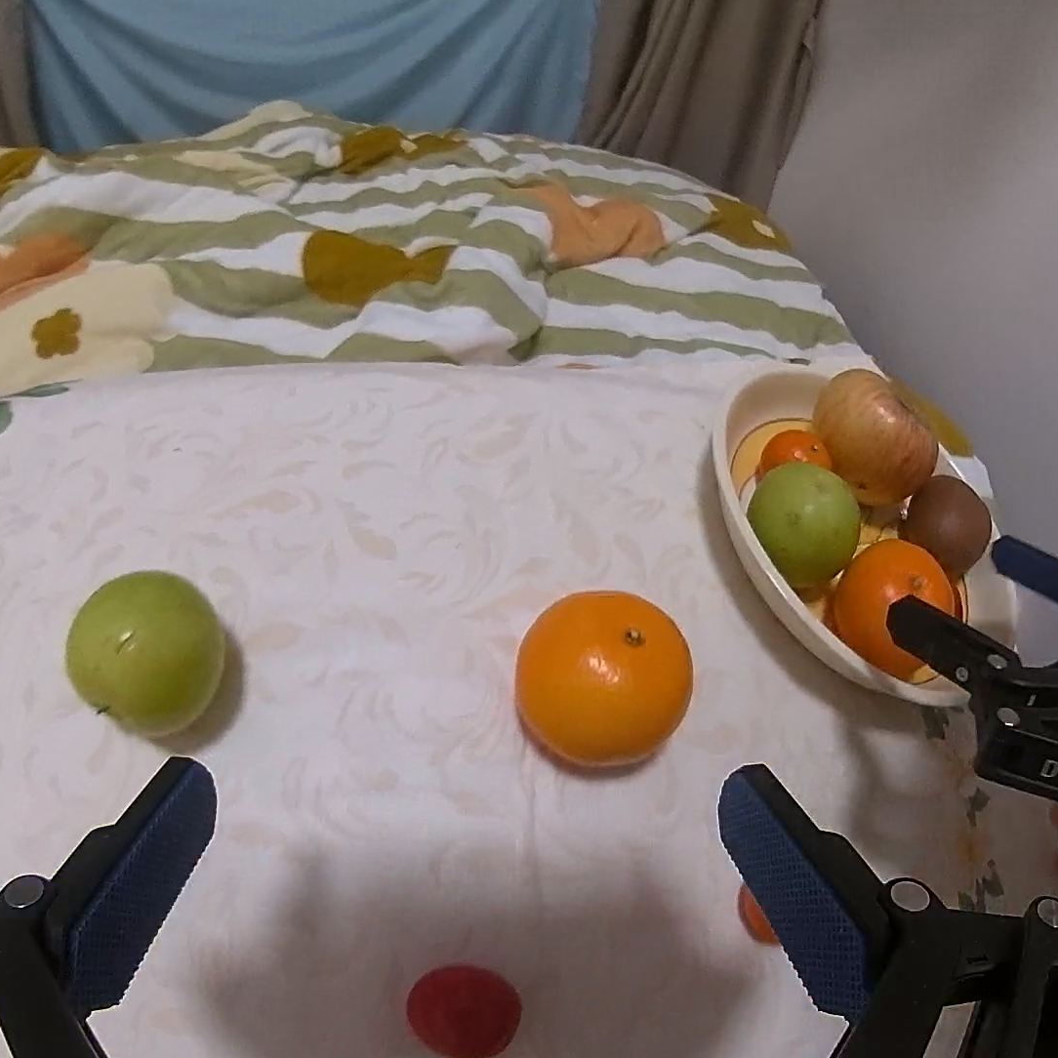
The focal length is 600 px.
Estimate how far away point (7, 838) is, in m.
0.16
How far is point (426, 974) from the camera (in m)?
0.15
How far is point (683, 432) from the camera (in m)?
0.29
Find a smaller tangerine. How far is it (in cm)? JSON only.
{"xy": [792, 447], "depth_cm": 24.6}
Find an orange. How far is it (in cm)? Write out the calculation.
Position in the image: (601, 685)
Opposite edges: (515, 679), (692, 679)
Size in the image = 692 - 515 = 177 px
True size ≈ 5.5 cm
Depth = focal length × true size / size in the image = 600 × 5.5 / 177 = 18.6 cm
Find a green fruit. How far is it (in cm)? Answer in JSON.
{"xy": [145, 641], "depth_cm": 16.0}
